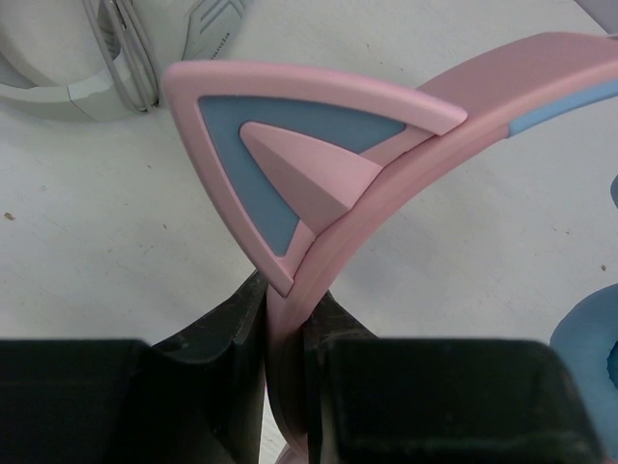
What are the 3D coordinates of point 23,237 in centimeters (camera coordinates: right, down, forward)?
(-19.9, 0.1, 26.8)

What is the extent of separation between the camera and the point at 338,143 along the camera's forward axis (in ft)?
0.240

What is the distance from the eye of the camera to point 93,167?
28.1 centimetres

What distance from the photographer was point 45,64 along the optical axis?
273 millimetres

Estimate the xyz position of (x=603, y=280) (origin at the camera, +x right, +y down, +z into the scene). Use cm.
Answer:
(30.7, 4.6, 38.1)

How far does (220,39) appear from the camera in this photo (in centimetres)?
25.2

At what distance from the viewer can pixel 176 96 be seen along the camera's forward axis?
67mm

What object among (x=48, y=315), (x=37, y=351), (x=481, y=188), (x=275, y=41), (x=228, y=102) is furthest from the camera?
(x=481, y=188)

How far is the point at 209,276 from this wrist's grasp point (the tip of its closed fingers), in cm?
16.1

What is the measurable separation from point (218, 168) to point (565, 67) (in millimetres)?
66

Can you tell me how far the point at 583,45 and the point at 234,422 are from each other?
0.096 metres

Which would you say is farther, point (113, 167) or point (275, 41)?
point (275, 41)

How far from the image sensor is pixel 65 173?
27.6 cm

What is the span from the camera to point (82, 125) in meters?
0.281

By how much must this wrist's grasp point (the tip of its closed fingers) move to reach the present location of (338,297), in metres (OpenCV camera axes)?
(0.036, 0.035, 0.168)

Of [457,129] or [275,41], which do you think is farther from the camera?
[275,41]

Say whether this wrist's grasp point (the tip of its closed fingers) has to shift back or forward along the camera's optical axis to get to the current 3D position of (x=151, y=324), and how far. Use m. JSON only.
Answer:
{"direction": "forward", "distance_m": 0.134}

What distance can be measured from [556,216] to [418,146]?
1.242ft

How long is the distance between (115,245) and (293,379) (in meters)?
0.228

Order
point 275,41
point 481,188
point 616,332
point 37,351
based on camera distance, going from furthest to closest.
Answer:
point 481,188
point 275,41
point 616,332
point 37,351

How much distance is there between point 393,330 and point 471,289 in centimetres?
8.5

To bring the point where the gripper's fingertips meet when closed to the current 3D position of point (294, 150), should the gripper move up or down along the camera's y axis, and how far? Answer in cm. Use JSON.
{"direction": "up", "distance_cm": 3.3}

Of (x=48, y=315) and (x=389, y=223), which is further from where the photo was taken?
(x=389, y=223)

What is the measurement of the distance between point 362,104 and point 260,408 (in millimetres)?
88

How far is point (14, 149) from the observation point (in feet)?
0.885

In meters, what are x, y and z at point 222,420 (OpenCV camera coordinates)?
(-0.013, 0.031, 0.063)

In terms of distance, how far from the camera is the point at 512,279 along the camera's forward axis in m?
0.357
